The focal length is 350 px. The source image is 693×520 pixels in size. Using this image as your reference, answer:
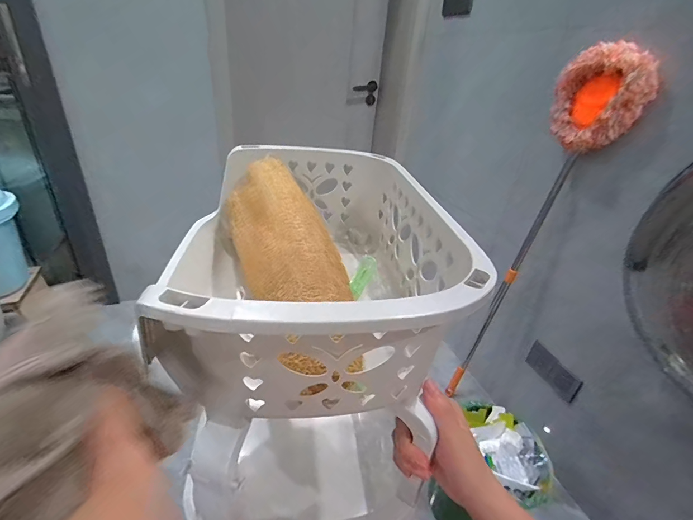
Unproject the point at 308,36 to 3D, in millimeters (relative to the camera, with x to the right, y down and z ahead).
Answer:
(-176, -1047, 1626)

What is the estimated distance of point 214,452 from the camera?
263 millimetres

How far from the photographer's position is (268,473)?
487 millimetres

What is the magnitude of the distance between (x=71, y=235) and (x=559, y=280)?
5.948ft

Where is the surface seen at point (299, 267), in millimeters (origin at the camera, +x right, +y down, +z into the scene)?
(-40, 6, 292)

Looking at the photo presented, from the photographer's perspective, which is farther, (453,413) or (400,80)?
(400,80)

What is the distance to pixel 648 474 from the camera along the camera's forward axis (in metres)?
0.91

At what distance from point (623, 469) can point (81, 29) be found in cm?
201.9

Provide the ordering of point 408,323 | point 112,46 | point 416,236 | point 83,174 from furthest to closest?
1. point 83,174
2. point 112,46
3. point 416,236
4. point 408,323

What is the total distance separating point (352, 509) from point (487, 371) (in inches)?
41.29

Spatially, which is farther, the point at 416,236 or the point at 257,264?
the point at 416,236

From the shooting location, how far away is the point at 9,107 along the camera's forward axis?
1174 mm

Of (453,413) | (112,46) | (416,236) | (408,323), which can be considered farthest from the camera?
(112,46)

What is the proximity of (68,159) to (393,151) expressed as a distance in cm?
148.3

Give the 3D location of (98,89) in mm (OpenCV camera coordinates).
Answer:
(-809, -554, 1133)

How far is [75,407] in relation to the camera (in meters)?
0.15

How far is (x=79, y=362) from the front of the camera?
0.16 meters

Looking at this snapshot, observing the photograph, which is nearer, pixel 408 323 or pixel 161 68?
pixel 408 323

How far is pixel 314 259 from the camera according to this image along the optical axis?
0.989ft

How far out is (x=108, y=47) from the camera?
1.08m

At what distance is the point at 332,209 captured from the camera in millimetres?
545

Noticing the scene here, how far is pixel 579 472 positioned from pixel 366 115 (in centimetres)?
173.2

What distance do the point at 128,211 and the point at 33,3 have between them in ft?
2.14
